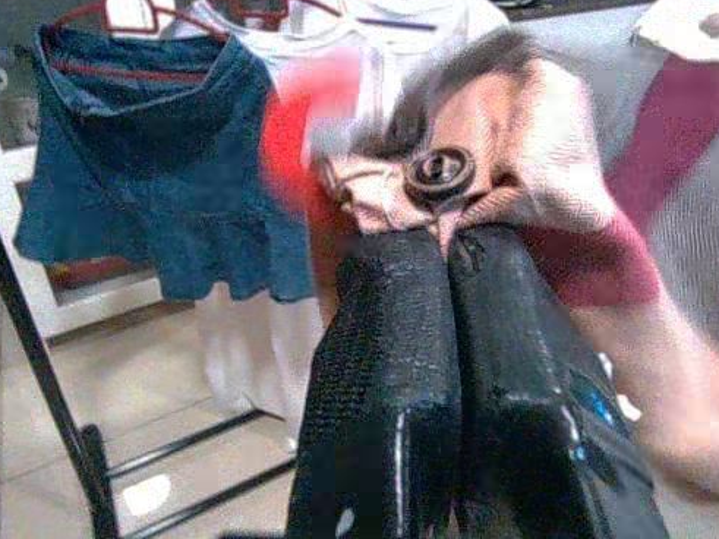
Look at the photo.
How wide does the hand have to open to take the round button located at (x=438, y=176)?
roughly 0.011m
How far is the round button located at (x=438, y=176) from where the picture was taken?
roughly 0.091m
